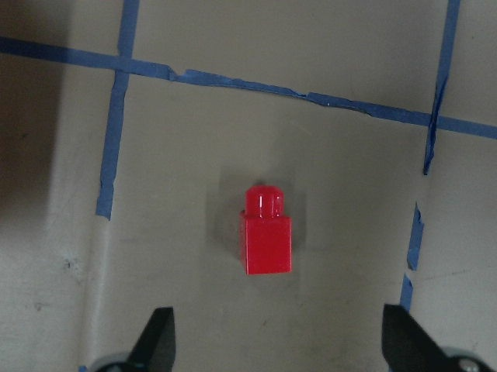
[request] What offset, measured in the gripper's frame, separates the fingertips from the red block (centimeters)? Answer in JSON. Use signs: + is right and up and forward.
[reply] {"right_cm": -0.2, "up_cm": 2.4, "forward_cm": 7.8}
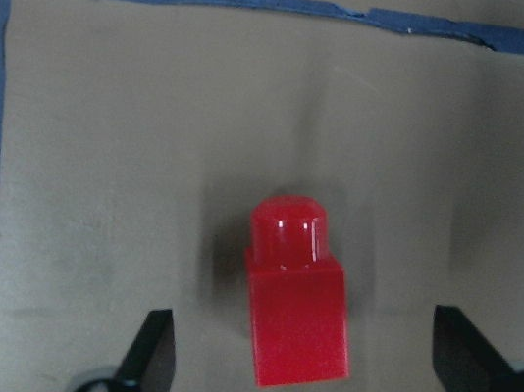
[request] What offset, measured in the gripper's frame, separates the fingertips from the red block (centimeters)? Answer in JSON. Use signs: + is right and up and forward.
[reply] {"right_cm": -0.3, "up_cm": 2.1, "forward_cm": -1.2}
